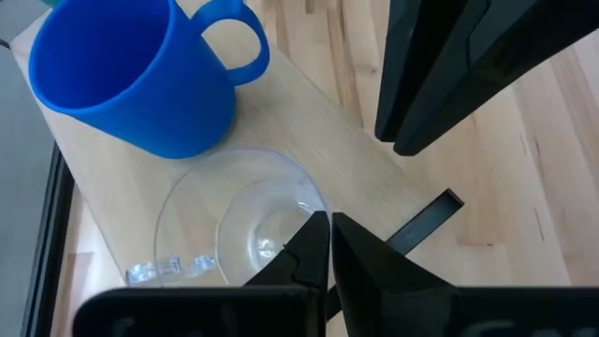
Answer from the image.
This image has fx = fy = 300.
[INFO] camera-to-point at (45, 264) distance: 16.8 inches
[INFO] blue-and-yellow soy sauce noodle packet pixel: can't see any blue-and-yellow soy sauce noodle packet
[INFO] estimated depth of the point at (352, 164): 9.1 inches
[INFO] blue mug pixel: (141, 79)
